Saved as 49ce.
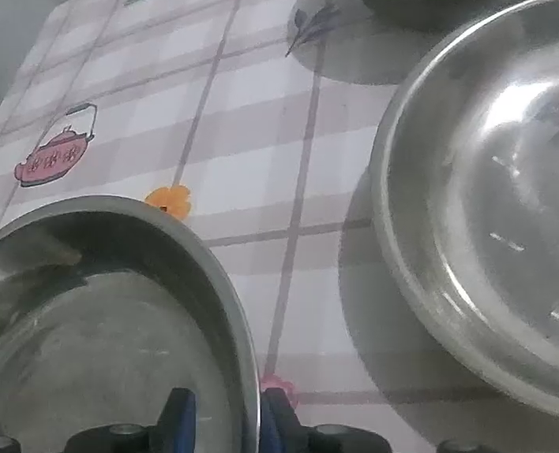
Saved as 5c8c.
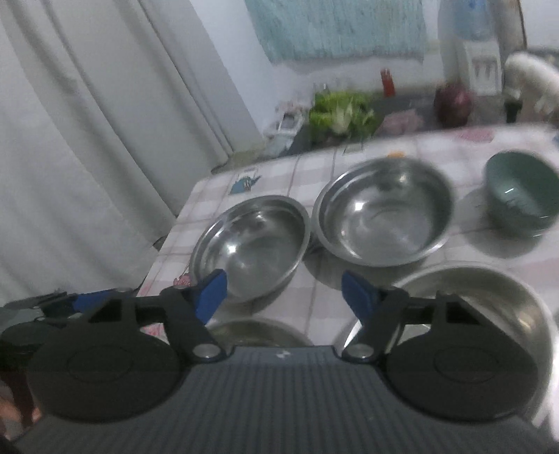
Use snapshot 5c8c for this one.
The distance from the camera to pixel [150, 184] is 127.9 centimetres.
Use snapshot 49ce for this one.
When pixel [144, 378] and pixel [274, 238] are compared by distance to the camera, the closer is pixel [144, 378].
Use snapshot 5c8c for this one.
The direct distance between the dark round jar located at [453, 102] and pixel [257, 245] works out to 49.3 centimetres.
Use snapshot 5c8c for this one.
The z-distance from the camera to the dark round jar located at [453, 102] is 43.4 centimetres.
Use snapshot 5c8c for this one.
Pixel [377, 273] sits 27.3 centimetres from the camera.
